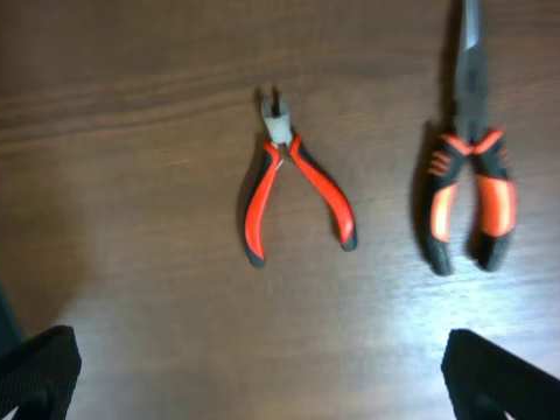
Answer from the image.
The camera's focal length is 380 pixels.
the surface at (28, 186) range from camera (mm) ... 243
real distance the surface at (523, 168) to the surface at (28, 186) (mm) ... 321
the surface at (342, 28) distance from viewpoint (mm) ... 219
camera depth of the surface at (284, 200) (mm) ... 248
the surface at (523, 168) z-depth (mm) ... 244
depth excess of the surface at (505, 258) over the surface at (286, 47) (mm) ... 41
